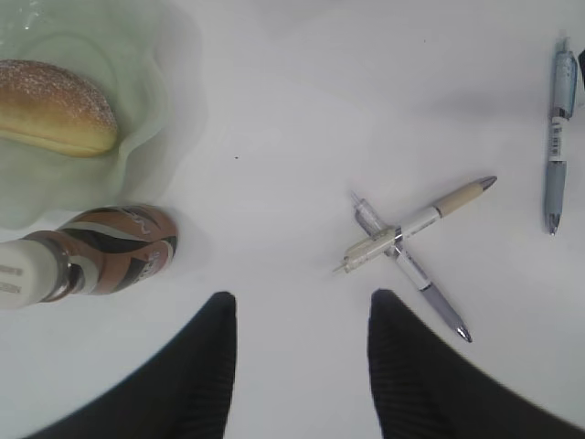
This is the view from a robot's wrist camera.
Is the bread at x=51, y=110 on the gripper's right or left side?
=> Left.
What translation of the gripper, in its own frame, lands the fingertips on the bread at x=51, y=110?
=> Left by 170 millimeters, up by 21 millimeters and forward by 214 millimeters.
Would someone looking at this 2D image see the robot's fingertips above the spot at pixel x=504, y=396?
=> Yes.
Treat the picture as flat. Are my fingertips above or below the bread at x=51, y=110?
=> Below.
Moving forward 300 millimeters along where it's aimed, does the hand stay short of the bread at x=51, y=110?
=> No.
